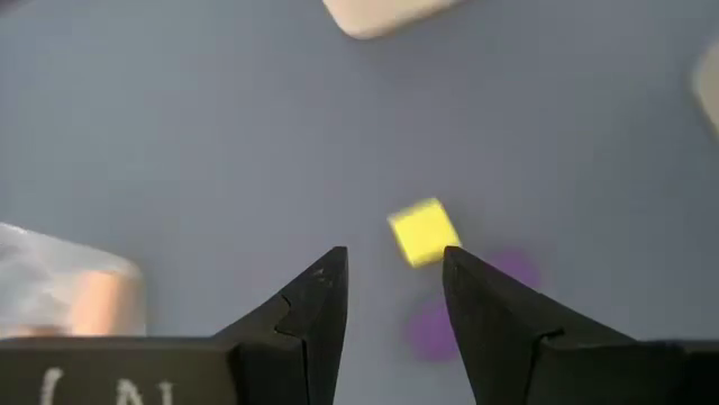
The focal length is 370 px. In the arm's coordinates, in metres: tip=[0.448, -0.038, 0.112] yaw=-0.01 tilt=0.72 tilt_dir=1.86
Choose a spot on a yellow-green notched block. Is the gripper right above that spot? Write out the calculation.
Yellow-green notched block: pixel (420, 224)
Going straight down, the gripper lands at: (428, 298)
Gap right in the picture ~ 0.000 m
Gap up in the picture ~ 0.038 m
Picture right, in the arm's axes = (cos(yaw), sin(yaw)) = (cos(-0.01), sin(-0.01)) = (1.000, -0.010)
Picture up, in the arm's axes = (-sin(yaw), cos(yaw)) = (0.010, 1.000)
Move = gap right * picture right + gap up * picture up = 0.000 * (1.000, -0.010) + 0.038 * (0.010, 1.000) = (0.000, 0.038) m
Target = tip + move = (0.448, -0.038) + (0.000, 0.038) = (0.448, 0.000) m
Length of the move = sqrt(0.000**2 + 0.038**2) = 0.038 m
Lined up (within 0.02 m)? 0.038 >= 0.02, so no
